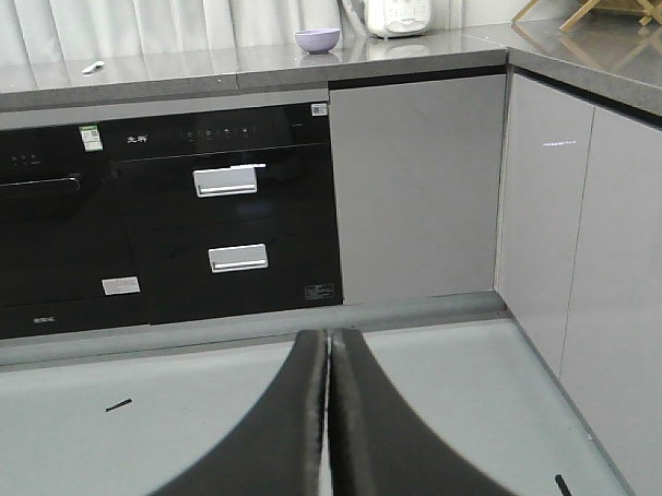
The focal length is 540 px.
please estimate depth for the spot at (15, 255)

60.5 inches

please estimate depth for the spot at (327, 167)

58.7 inches

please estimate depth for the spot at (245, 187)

59.1 inches

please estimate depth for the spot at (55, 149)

55.8 inches

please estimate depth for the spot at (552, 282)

50.4 inches

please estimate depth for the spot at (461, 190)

60.7 inches

